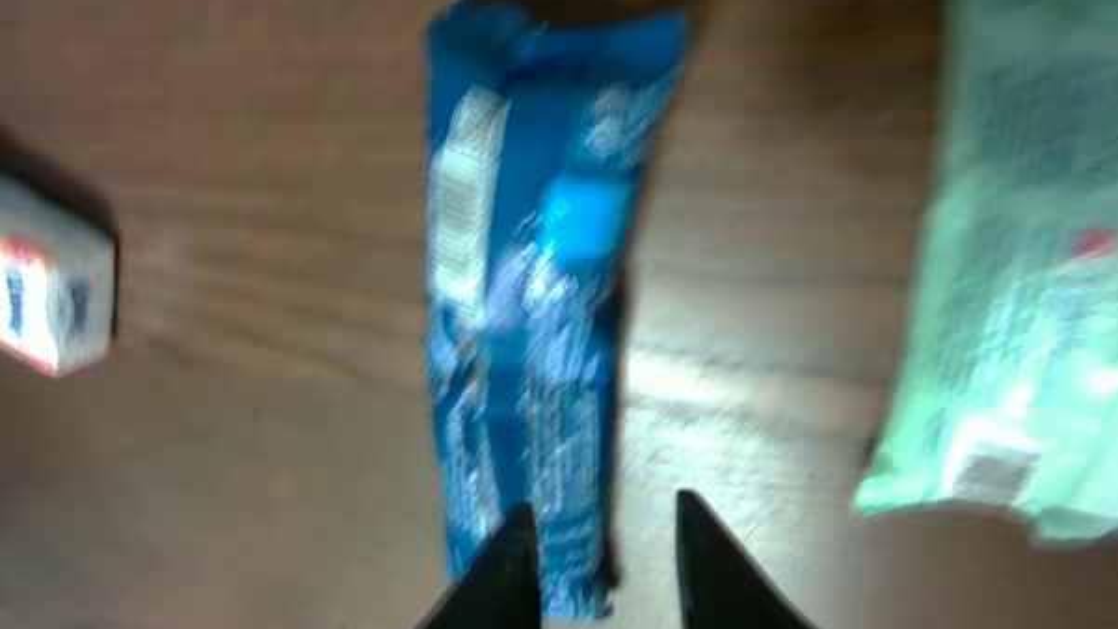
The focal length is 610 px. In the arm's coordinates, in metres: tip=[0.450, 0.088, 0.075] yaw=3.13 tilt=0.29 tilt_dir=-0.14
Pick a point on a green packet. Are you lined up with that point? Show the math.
Green packet: pixel (1038, 427)
Going straight down, the gripper lands at: (677, 339)
Gap right in the image: about 0.078 m
Gap up in the image: about 0.003 m
Image right, in the arm's axes = (cos(yaw), sin(yaw)) = (cos(3.13), sin(3.13)) = (-1.000, 0.012)
Image up, in the arm's axes = (-sin(yaw), cos(yaw)) = (-0.012, -1.000)
Move = gap right * image right + gap up * image up = 0.078 * (-1.000, 0.012) + 0.003 * (-0.012, -1.000) = (-0.078, -0.002) m
Target = tip + move = (0.450, 0.088) + (-0.078, -0.002) = (0.372, 0.086) m
Length of the move = sqrt((-0.078)^2 + (-0.002)^2) = 0.078 m
Lined up (within 0.02 m)? 0.078 >= 0.02, so no
